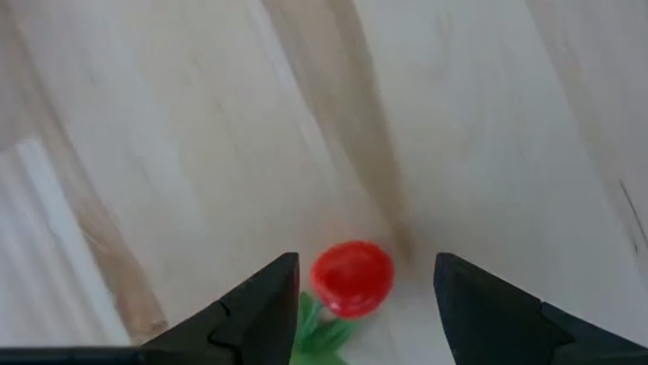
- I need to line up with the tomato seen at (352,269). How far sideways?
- left 7 mm
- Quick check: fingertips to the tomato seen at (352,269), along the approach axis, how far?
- 7 mm
